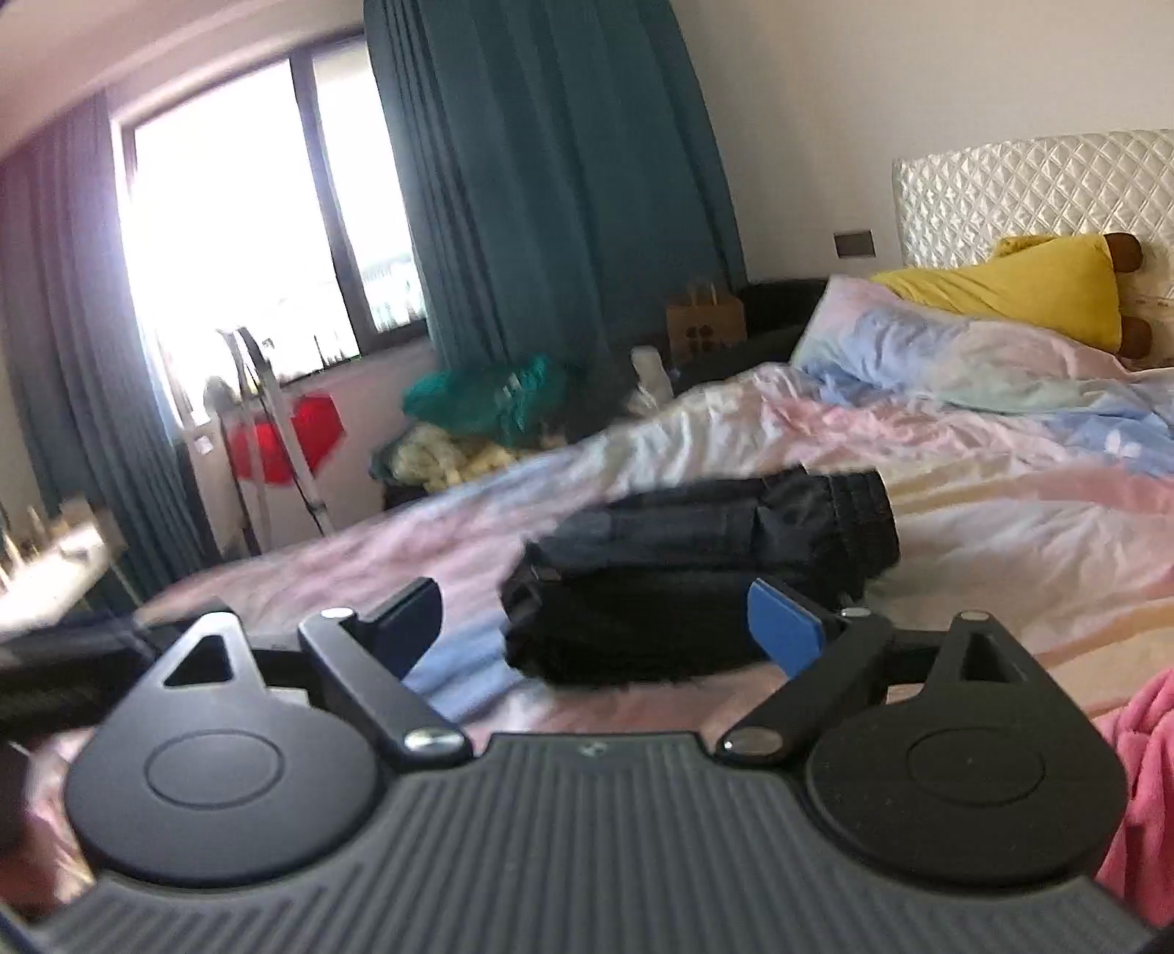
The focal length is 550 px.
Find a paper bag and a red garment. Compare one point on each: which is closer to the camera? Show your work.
Paper bag: pixel (711, 319), depth ≈ 181.1 cm
Red garment: pixel (320, 428), depth ≈ 152.6 cm
Compare the depths: 152.6 < 181.1
Answer: red garment
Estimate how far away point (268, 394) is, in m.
1.253
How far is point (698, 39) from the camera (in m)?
1.728
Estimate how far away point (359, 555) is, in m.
0.747
